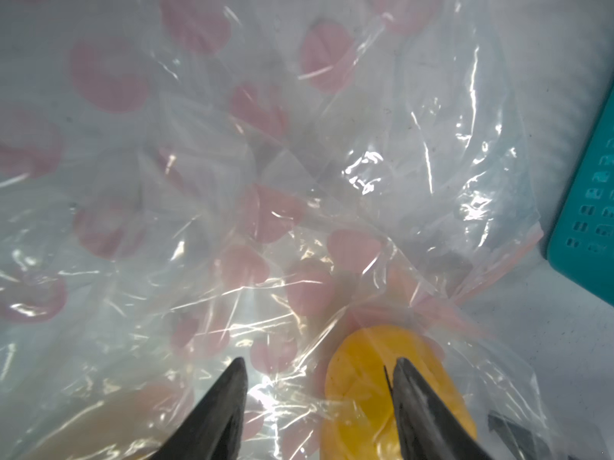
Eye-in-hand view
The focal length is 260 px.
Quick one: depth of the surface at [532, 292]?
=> Roughly 188 mm.
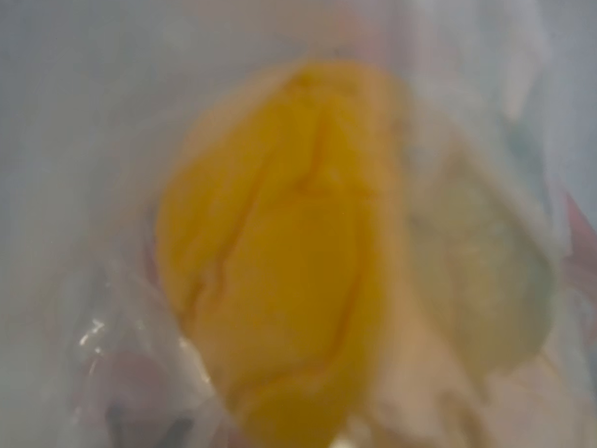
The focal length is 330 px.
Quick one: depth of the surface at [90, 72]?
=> Roughly 68 mm.
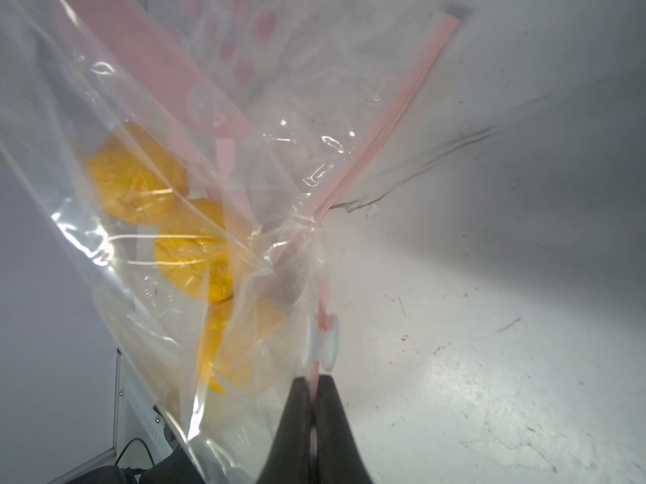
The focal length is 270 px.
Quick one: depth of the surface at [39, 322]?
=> Roughly 412 mm.
